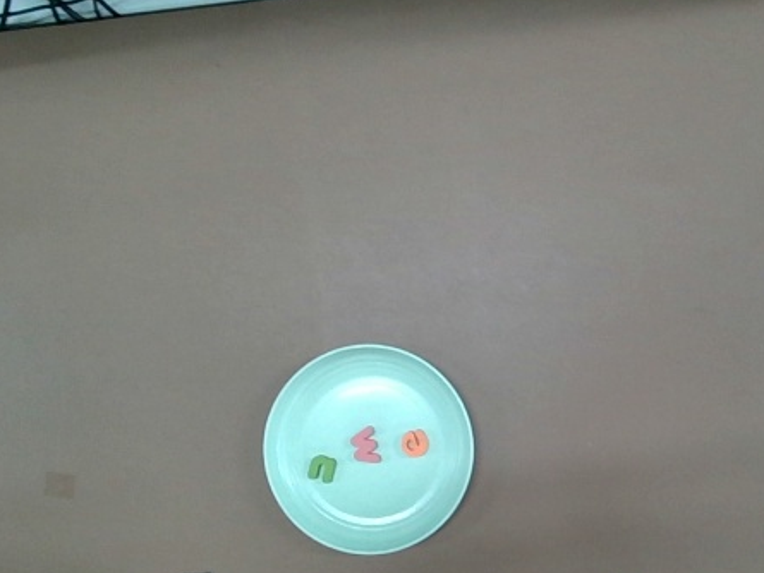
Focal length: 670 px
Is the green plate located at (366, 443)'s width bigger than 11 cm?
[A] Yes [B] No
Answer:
[A] Yes
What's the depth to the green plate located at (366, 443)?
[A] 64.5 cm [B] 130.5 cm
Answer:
[A] 64.5 cm
